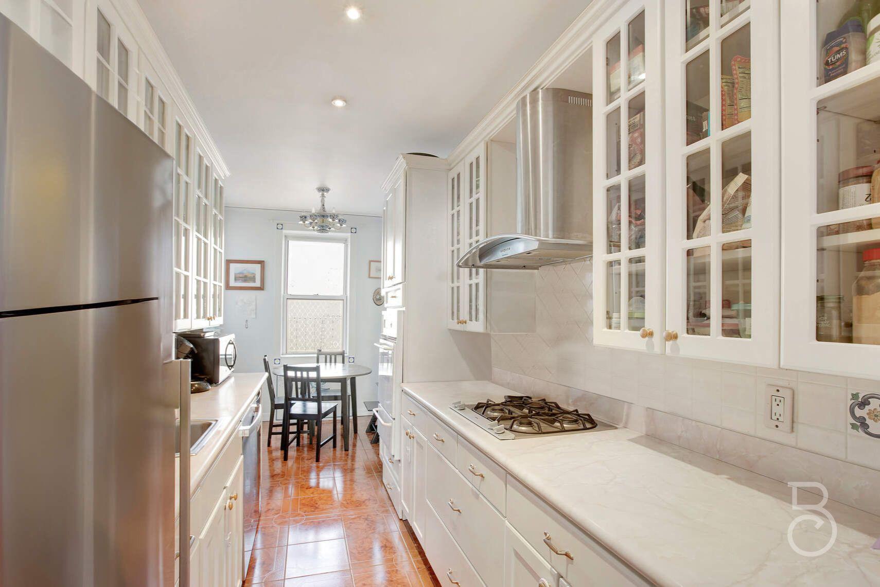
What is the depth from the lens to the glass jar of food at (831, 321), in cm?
87.6
